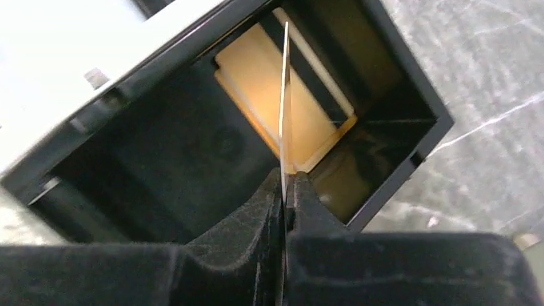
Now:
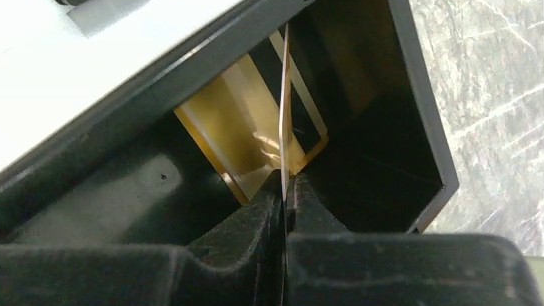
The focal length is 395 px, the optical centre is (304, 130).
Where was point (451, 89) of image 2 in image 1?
[472, 79]
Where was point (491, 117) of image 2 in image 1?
[526, 105]
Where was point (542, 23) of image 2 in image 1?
out of view
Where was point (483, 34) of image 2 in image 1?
[495, 30]
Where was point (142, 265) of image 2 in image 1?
on the gripper
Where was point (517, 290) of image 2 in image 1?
on the gripper
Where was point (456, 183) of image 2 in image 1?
[452, 120]
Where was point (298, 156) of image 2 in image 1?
[331, 132]
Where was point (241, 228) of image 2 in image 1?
on the gripper
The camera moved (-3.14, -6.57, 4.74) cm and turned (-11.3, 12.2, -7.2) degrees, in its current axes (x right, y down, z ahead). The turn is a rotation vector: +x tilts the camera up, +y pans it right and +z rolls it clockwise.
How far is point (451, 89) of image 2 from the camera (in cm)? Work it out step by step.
In image 1: (472, 79)
Lens distortion: small
Without the rotation = (472, 79) rotated by (11.3, -12.2, 7.2) degrees = (394, 19)
Shift in y = 19 - 89 = -70 px
Pixels from centre = 19 - 130 = -111 px
Depth = (focal length · move down - pixels from centre · move ahead) / shift = (395 · (-6.57) - (-111) · 4.74) / (-70) = (-2595.15 - (-526.14)) / (-70) = -2069.01 / (-70) = 29.6 cm
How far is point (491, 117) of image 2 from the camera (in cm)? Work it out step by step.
In image 1: (526, 105)
Lens distortion: small
Without the rotation = (526, 105) rotated by (11.3, -12.2, 7.2) degrees = (436, 52)
Shift in y = 52 - 117 = -65 px
Pixels from centre = 52 - 130 = -78 px
Depth = (focal length · move down - pixels from centre · move ahead) / shift = (395 · (-6.57) - (-78) · 4.74) / (-65) = (-2595.15 - (-369.72)) / (-65) = -2225.43 / (-65) = 34.2 cm
